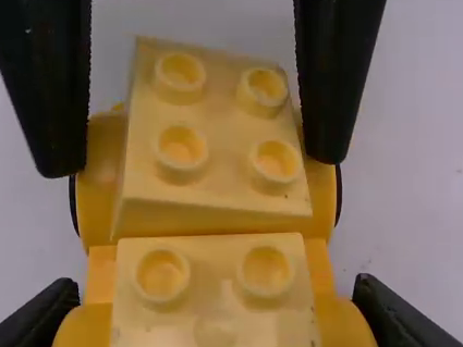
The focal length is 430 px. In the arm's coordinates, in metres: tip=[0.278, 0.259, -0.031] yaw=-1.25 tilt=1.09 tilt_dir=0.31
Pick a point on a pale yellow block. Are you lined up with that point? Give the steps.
Pale yellow block: pixel (215, 322)
Spot straight below the gripper: (213, 301)
Gap right in the image ≈ 0.000 m
Gap up in the image ≈ -0.012 m
Image right, in the arm's axes = (cos(yaw), sin(yaw)) = (cos(-1.25), sin(-1.25)) = (0.315, -0.949)
Image up, in the arm's axes = (-sin(yaw), cos(yaw)) = (0.949, 0.315)
Move = gap right · image right + gap up · image up = 0.000 · (0.315, -0.949) + (-0.012) · (0.949, 0.315) = (-0.011, -0.004) m
New position = tip + move = (0.278, 0.259) + (-0.011, -0.004) = (0.267, 0.255) m
Distance to move = √((-0.011)² + (-0.004)²) = 0.012 m
Lined up (within 0.02 m)? 0.012 < 0.02, so yes
